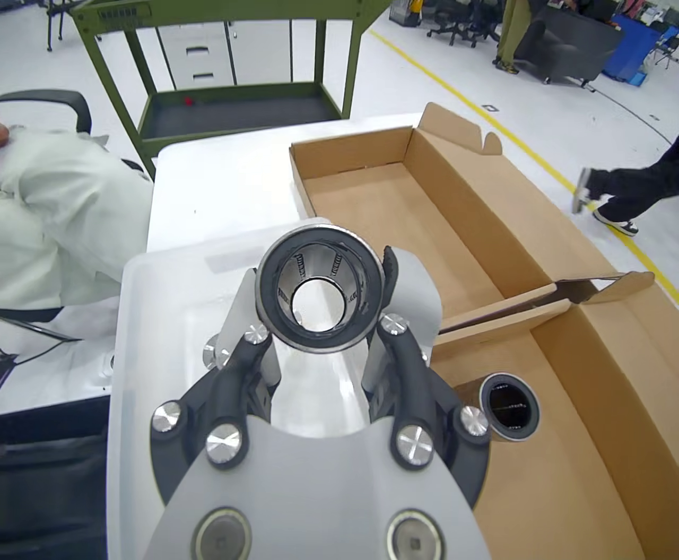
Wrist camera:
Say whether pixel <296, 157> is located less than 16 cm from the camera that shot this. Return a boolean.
False
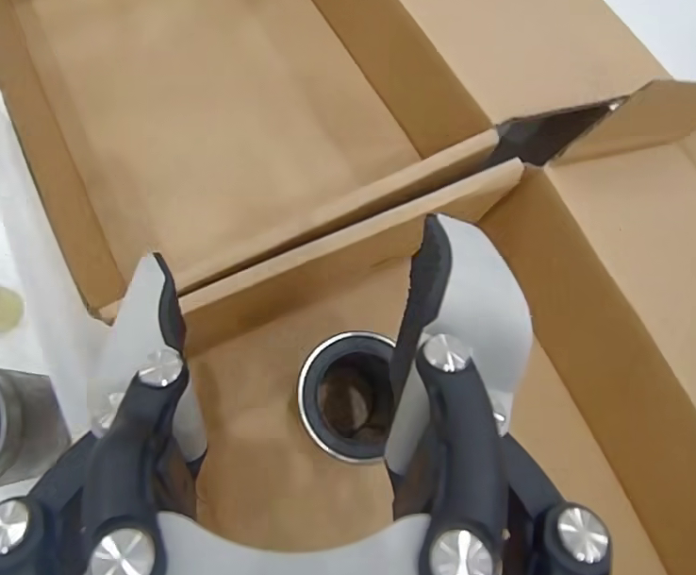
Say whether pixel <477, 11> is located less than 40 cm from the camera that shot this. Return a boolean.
True
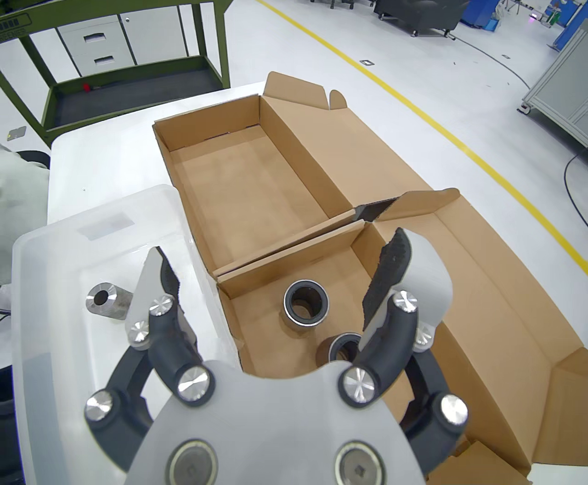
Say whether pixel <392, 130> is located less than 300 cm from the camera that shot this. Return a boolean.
True
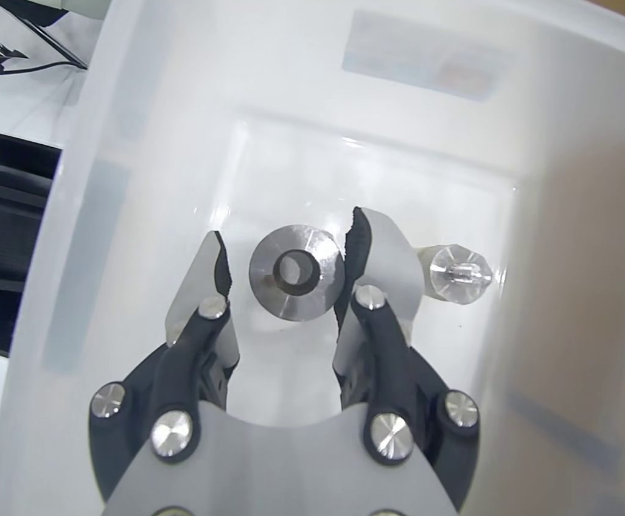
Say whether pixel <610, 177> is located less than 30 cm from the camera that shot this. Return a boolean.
True
